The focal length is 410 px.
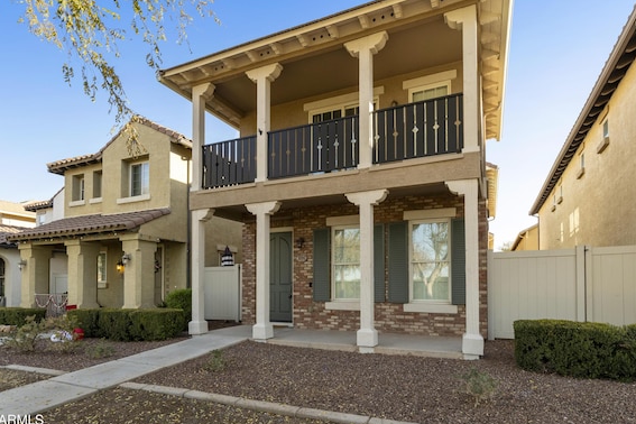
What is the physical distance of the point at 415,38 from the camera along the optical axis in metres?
8.03

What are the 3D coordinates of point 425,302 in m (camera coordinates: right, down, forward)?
(2.30, 1.92, 8.82)

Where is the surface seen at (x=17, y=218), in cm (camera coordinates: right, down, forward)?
(-1825, 36, 2519)

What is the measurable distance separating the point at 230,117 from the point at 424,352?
26.6ft

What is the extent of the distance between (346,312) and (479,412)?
524 centimetres

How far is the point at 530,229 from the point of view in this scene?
2700 centimetres

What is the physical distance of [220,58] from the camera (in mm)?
9123

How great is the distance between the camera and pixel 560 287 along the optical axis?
797cm

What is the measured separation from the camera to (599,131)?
11.4 metres

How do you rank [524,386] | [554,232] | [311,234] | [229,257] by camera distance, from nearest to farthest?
1. [524,386]
2. [311,234]
3. [229,257]
4. [554,232]

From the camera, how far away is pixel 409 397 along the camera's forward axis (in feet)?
16.7

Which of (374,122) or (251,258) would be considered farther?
(251,258)

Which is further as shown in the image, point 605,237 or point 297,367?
point 605,237

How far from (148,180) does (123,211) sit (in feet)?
4.53

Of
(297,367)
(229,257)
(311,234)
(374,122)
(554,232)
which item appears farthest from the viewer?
(554,232)

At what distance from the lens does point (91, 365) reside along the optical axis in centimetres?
729

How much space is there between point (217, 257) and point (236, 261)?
1.09 metres

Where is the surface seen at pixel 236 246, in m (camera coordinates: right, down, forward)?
(-3.14, 1.30, 15.83)

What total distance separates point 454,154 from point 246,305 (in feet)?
22.5

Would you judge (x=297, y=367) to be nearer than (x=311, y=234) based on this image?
Yes

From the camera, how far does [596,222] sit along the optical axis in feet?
38.0

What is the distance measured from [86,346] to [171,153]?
22.1ft

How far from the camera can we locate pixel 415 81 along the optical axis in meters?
9.16
